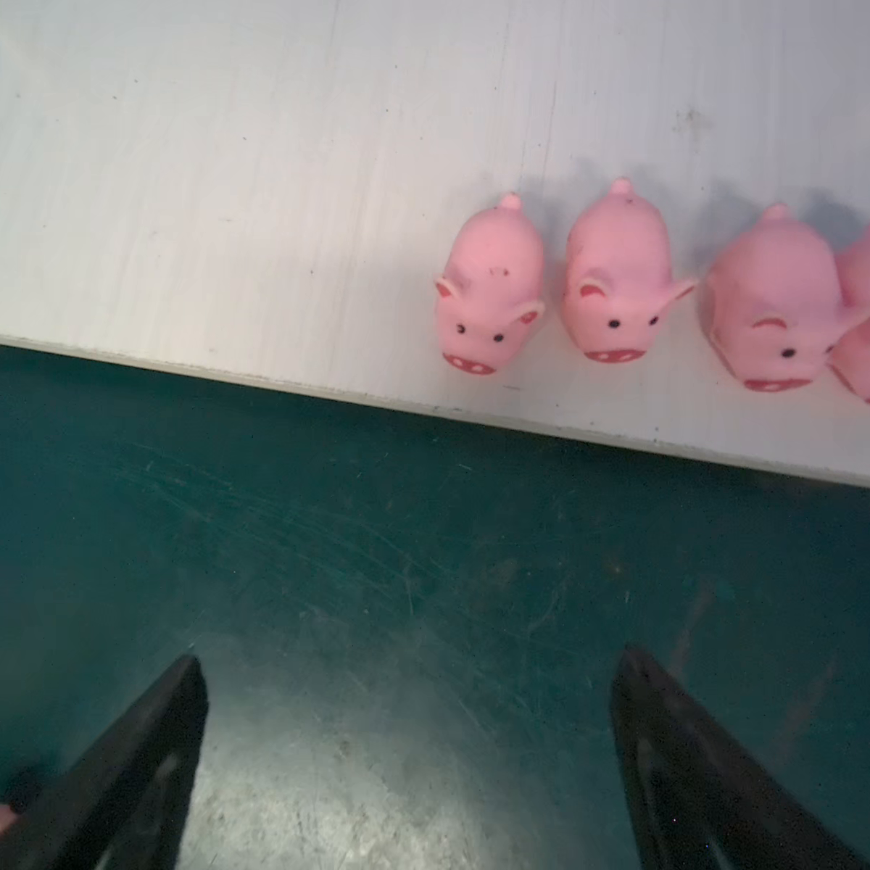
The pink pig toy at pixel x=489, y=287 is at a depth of 6 inches.
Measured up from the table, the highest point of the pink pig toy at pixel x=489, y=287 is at 3 inches.
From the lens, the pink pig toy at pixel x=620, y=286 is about 6 inches away.
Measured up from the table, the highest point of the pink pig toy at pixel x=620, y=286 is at 3 inches.
